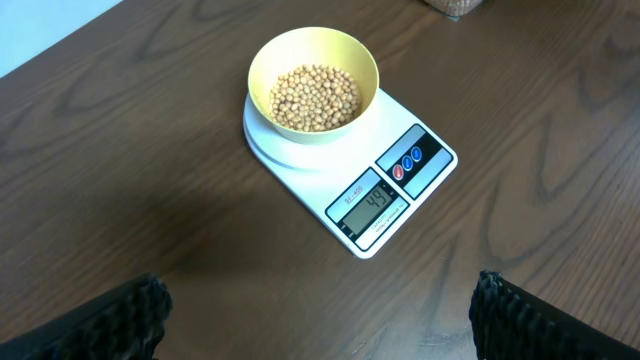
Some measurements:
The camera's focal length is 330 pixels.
Input: Fingertips to the pale yellow-green bowl at (x=301, y=48), what's the distance in centimeters? Roughly is fine. Format: JSON
Output: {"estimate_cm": 29}
Input: Tell me how far the end effector's fingertips are from the white scale at (x=400, y=180). (Unit: centimeters) Roughly is fine. Format: JSON
Output: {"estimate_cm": 25}
